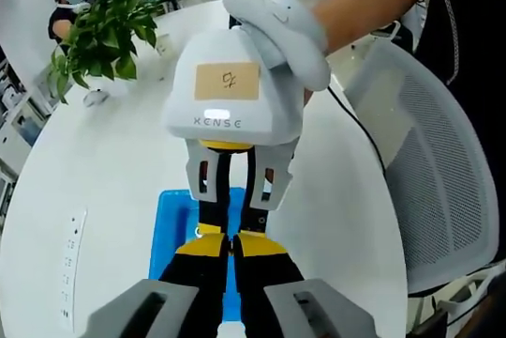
Question: Please tell me the depth of the tan sticker as seen from the camera.
Answer: 7.4 cm

Question: How long is the tan sticker in actual size?
Answer: 2.5 cm

